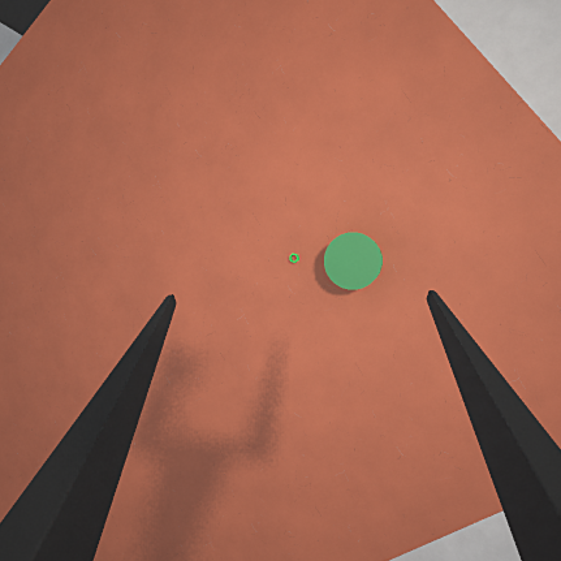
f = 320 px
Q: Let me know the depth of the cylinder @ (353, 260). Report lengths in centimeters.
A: 31.3 cm
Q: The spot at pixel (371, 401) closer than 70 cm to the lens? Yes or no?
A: yes
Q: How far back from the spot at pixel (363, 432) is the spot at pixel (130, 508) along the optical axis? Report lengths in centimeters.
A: 11.3 cm
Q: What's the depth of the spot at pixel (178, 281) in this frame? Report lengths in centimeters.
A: 41.7 cm
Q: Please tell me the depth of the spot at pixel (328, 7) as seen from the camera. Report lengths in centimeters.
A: 33.2 cm
